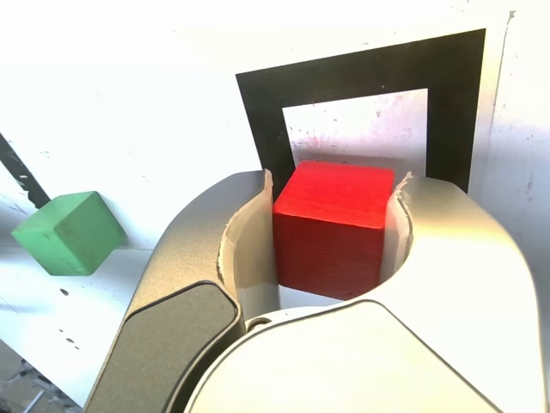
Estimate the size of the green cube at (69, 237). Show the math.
True span ≈ 5.6 cm
Endpoints: (39, 262), (108, 207)
Apparent span = √((108 − 39)² + (262 − 207)²) = 88 px
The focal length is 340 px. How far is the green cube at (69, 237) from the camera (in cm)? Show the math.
Depth = focal length × true span / apparent span = 340 × 5.6 / 88 = 21.6 cm
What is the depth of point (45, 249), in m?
0.209
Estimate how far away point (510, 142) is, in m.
0.137
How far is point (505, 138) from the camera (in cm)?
13.7
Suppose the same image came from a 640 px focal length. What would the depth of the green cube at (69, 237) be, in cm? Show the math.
Depth = focal length × true span / apparent span = 640 × 5.6 / 88 = 40.7 cm
